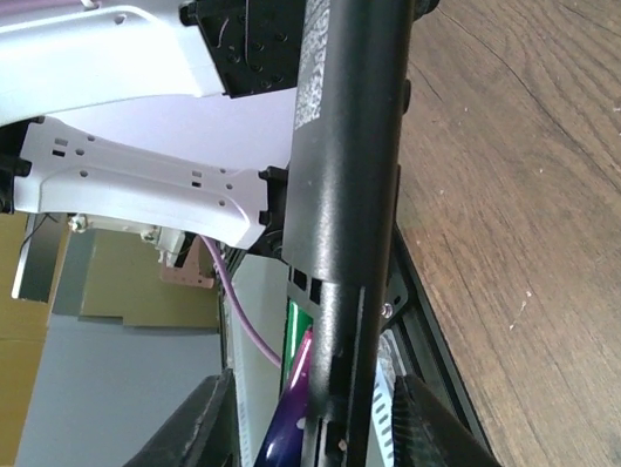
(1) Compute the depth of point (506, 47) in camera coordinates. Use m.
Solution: Around 0.39 meters.
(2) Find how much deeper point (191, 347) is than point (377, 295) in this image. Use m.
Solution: About 2.93 meters further away.
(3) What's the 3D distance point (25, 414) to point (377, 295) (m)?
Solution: The distance is about 3.09 meters.
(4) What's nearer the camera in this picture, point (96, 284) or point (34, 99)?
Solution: That would be point (34, 99).
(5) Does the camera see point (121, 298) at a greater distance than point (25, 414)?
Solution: yep
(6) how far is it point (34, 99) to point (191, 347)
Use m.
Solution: 2.92 meters
